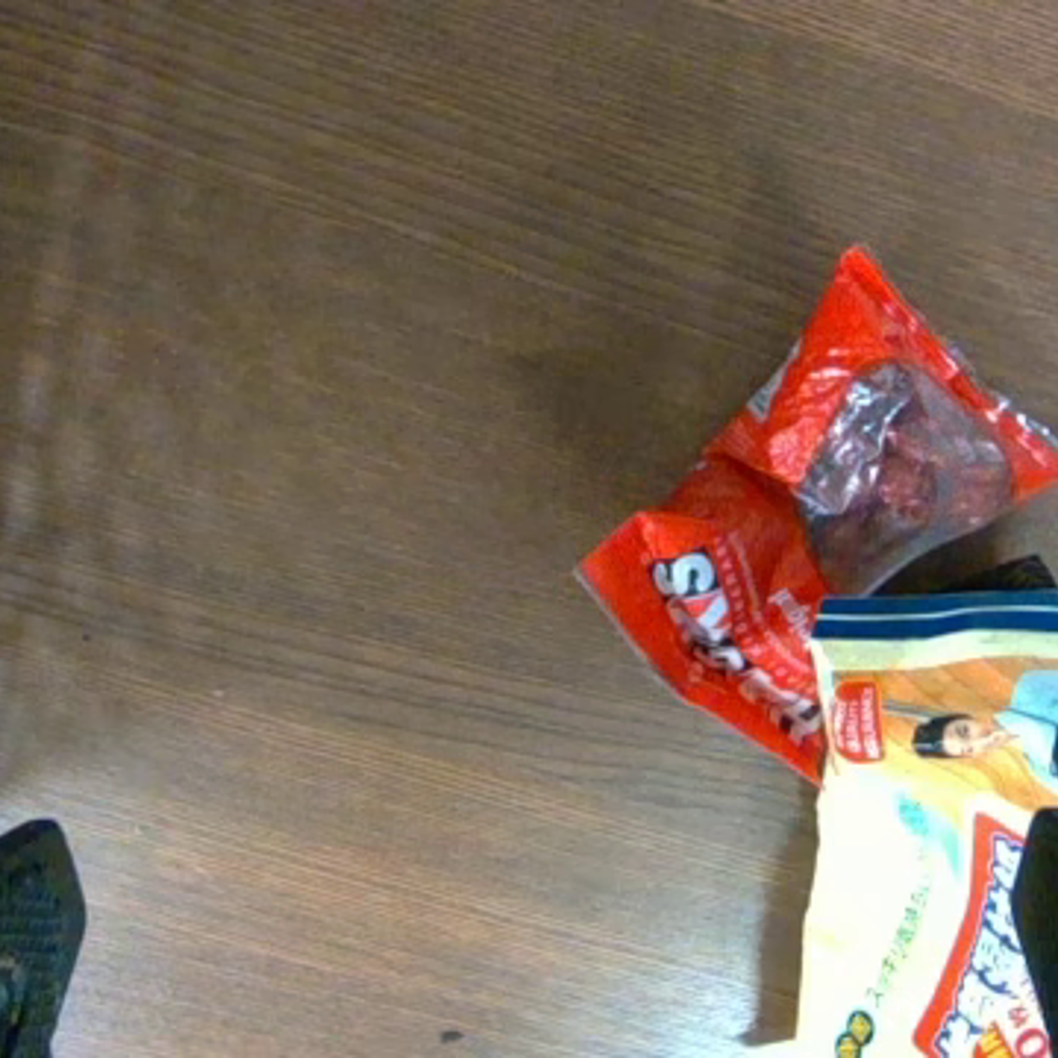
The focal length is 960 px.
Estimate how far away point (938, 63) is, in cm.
32.2
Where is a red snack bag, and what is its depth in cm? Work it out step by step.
Position in the image: (877, 456)
Edges: (679, 694), (964, 361)
Apparent span = sqrt((964 - 679)^2 + (694 - 361)^2) = 438 px
Real span ≈ 14.1 cm
Depth = focal length * real span / apparent span = 960 * 14.1 / 438 = 30.9 cm
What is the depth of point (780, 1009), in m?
0.374
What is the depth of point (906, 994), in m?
0.325
